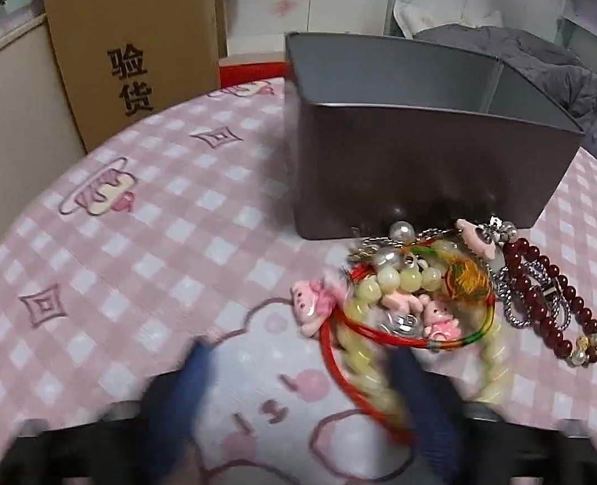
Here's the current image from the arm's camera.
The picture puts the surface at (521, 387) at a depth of 11.0 cm.
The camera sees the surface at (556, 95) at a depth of 81.6 cm.
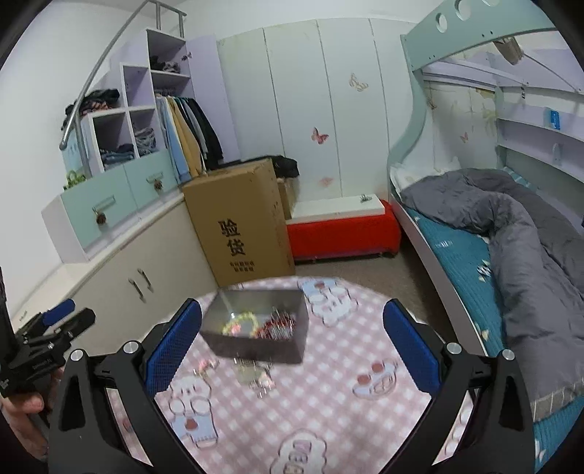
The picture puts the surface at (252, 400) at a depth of 23.6 cm.
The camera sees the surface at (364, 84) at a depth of 127.1 cm.
